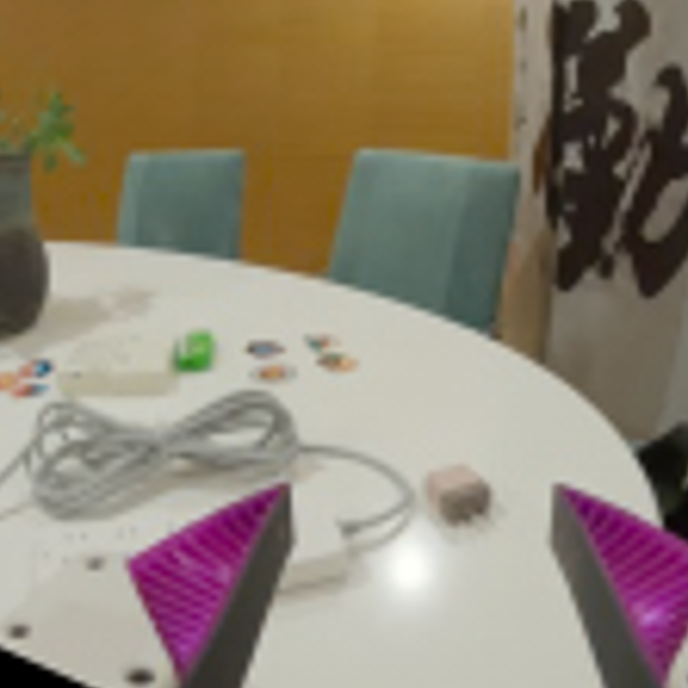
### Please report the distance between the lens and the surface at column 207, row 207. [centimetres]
159.6 centimetres

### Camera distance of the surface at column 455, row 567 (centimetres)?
36.7 centimetres

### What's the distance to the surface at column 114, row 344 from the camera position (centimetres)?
68.4 centimetres

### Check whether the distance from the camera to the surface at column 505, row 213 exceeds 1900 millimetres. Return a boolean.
false

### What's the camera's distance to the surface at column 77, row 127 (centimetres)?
281.4 centimetres

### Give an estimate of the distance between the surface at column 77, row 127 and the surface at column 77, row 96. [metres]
0.190 metres

